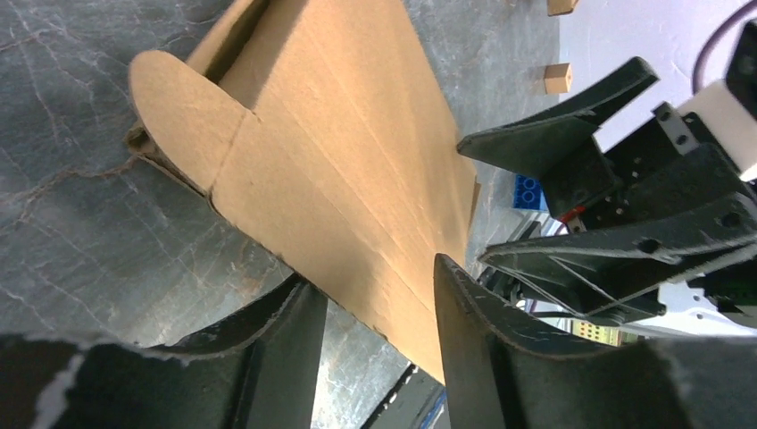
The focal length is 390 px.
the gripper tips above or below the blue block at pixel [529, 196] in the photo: below
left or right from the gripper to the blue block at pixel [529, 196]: right
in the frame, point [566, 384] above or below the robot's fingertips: below
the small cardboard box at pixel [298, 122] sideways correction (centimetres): left: 2.7
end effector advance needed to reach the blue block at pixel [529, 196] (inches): 9.4
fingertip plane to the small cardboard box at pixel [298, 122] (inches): 1.0
